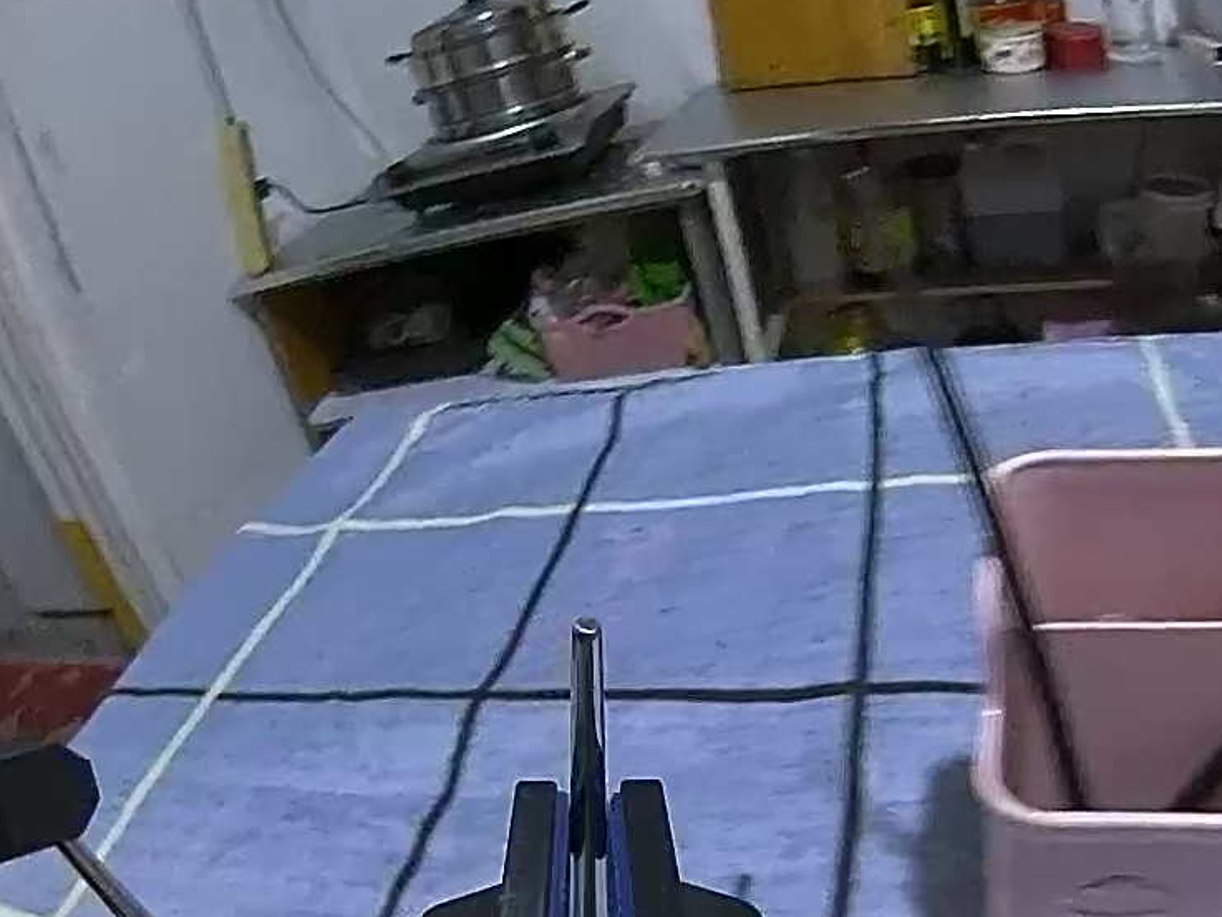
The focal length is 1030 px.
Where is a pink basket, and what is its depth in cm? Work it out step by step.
Location: (604, 340)
Endpoints: (543, 351), (694, 330)
Size in pixels = √((694 − 543)² + (351 − 330)²) = 152 px
True size ≈ 21.2 cm
Depth = focal length × true size / size in pixels = 1030 × 21.2 / 152 = 143.7 cm
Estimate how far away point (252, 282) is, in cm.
143.7
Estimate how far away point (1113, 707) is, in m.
0.217
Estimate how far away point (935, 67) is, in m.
1.363
